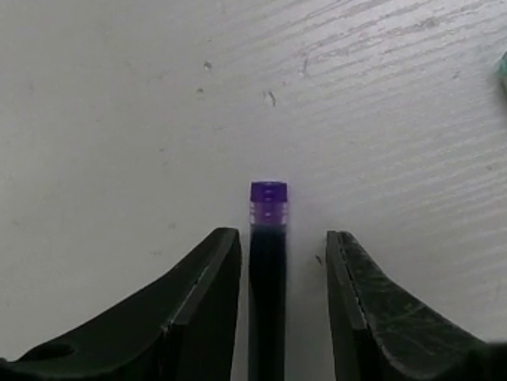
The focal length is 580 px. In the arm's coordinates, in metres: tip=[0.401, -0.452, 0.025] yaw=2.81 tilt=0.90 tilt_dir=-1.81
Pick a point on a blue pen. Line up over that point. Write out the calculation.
Blue pen: pixel (271, 195)
Going straight down, the gripper lands at: (280, 241)
Offset right in the image ≈ -0.003 m
Offset up in the image ≈ 0.012 m
Image right, in the arm's axes = (cos(yaw), sin(yaw)) = (cos(2.81), sin(2.81)) = (-0.946, 0.326)
Image up, in the arm's axes = (-sin(yaw), cos(yaw)) = (-0.326, -0.946)
Move = offset right * image right + offset up * image up = -0.003 * (-0.946, 0.326) + 0.012 * (-0.326, -0.946) = (-0.001, -0.012) m
Goal = tip + move = (0.401, -0.452) + (-0.001, -0.012) = (0.400, -0.464) m
Length of the move = sqrt((-0.001)^2 + (-0.012)^2) = 0.012 m
Lined up before moving (within 0.02 m)? 0.012 < 0.02, so yes
